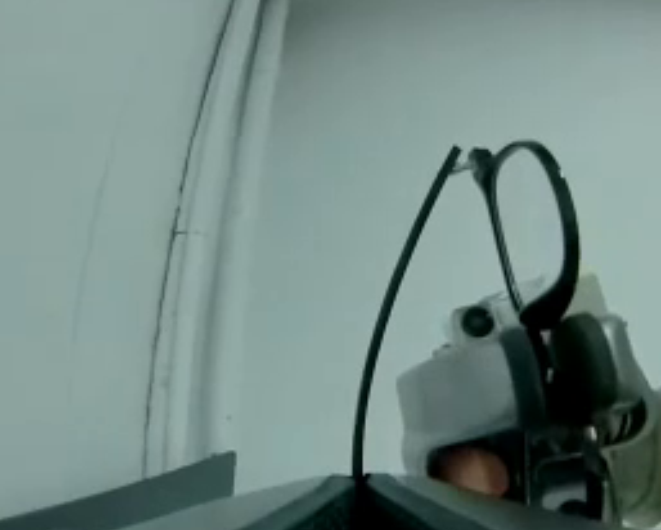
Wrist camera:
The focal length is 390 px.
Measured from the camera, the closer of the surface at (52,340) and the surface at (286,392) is the surface at (52,340).
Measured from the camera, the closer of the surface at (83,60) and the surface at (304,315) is the surface at (83,60).
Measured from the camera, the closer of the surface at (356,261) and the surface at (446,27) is the surface at (356,261).
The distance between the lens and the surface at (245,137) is 1.308 m.
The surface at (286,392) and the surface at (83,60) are 0.982 m apart.
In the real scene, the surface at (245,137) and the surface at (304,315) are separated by 0.649 m, point to point.
